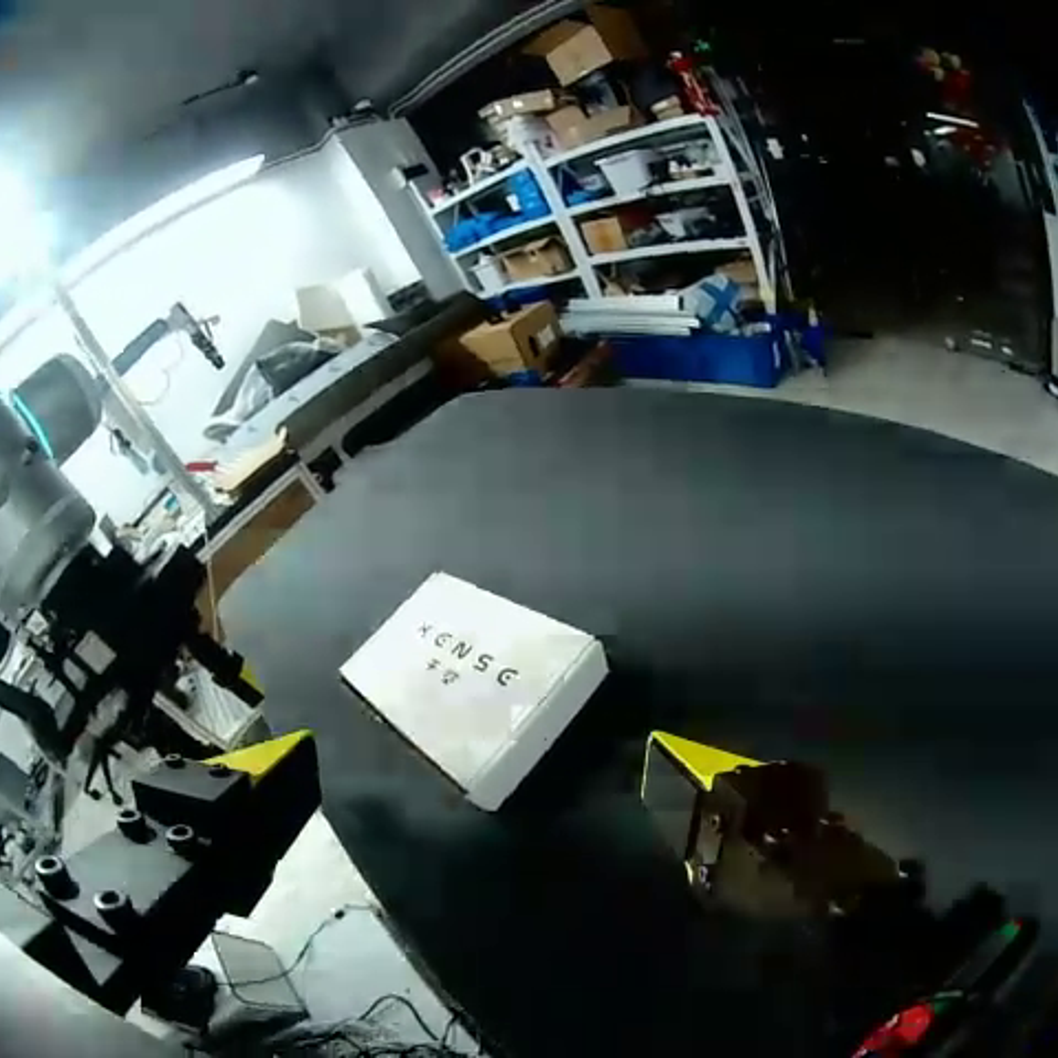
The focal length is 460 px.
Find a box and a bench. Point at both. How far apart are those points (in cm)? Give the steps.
Box: pixel (474, 682), depth ≈ 35.4 cm
Bench: pixel (794, 532), depth ≈ 35.9 cm
Gap across the image ≈ 32.3 cm
Depth gap = 35.9 − 35.4 = 0.5 cm
Straight-line distance = √(gap across the image² + depth gap²) = √(32.3² + 0.5²) = 32.3 cm
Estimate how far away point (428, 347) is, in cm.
218.0
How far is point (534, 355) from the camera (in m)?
2.057
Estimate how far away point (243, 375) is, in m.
2.733
